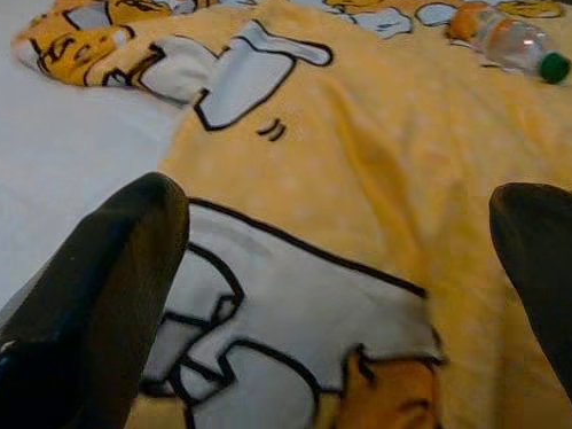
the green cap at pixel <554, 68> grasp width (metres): 0.028
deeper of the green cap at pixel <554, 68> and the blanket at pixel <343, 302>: green cap
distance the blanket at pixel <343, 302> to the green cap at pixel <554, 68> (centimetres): 32.8
